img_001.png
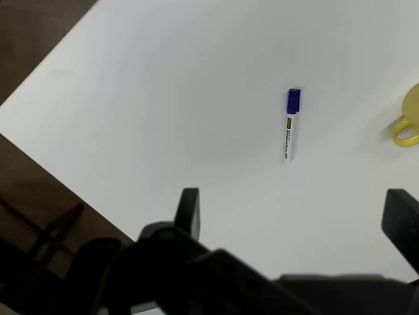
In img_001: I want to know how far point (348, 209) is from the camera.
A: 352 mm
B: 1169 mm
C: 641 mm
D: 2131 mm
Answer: C: 641 mm
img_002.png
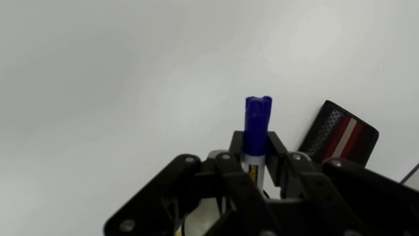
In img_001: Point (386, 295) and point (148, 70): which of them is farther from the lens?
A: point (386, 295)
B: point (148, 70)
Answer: B: point (148, 70)
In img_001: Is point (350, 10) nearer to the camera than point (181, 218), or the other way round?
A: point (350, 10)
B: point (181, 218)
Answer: B: point (181, 218)
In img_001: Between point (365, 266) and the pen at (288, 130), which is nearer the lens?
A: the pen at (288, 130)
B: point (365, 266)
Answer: A: the pen at (288, 130)
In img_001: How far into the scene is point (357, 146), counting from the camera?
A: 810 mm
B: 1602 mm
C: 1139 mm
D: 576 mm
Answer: D: 576 mm
